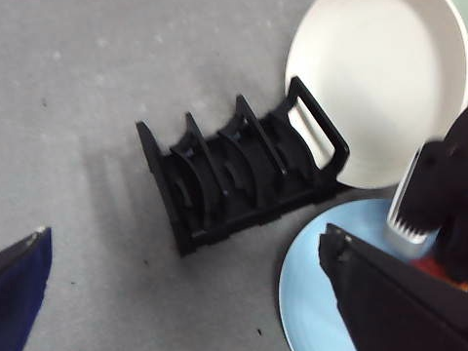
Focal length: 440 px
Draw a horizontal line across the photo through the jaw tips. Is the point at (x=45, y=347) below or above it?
below
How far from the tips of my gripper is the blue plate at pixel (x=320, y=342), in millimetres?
308 millimetres
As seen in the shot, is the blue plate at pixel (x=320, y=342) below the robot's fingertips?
yes
